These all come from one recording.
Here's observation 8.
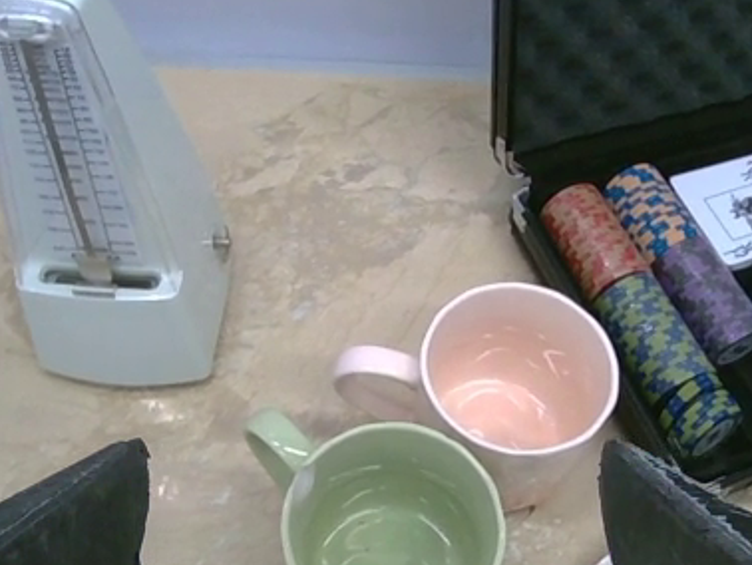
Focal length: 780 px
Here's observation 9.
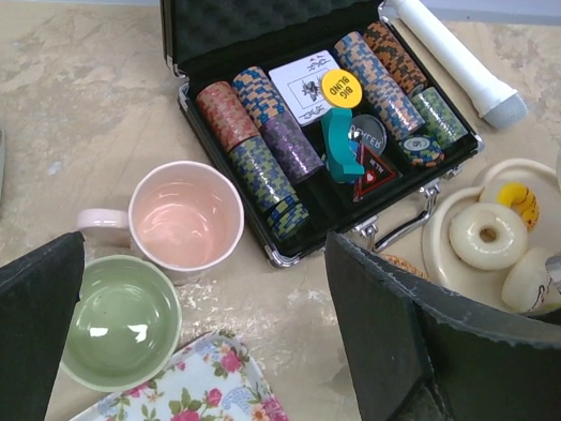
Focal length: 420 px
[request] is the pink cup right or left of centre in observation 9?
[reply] Left.
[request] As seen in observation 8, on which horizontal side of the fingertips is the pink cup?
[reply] Right.
